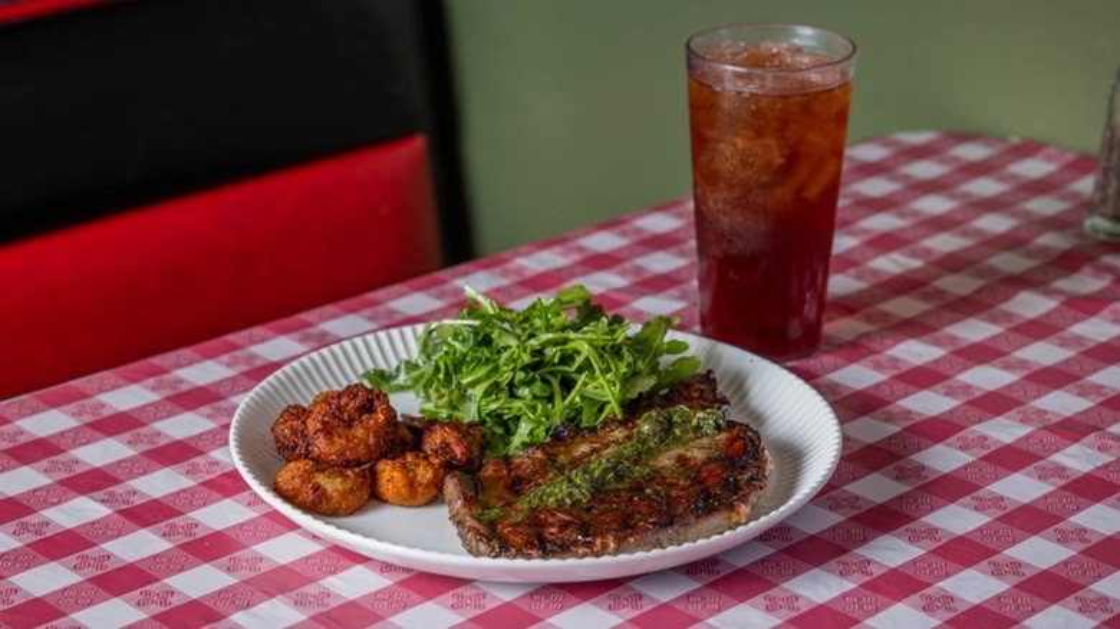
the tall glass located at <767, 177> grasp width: 2.9 inches.
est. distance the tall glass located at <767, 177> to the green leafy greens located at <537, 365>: 6.2 inches.
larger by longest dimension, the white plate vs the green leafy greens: The white plate.
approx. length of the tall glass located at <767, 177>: 6.6 inches.
